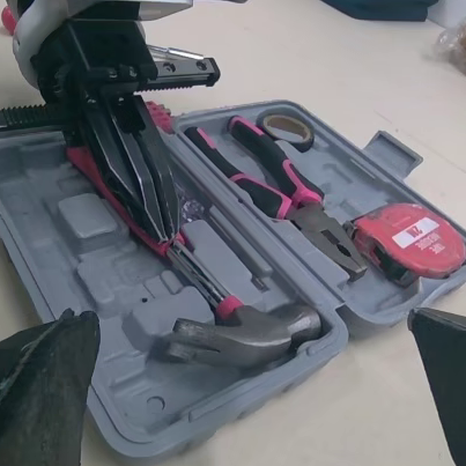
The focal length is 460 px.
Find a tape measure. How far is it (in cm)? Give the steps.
Pixel: (408, 241)
Endpoints: (377, 209), (444, 276)
Apparent span = √((444 - 377)² + (276 - 209)²) = 95 px
Actual span ≈ 5.8 cm
Depth = focal length · actual span / apparent span = 460 · 5.8 / 95 = 28.1 cm
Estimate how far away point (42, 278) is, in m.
0.210
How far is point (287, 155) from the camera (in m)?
0.325
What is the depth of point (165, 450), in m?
0.161
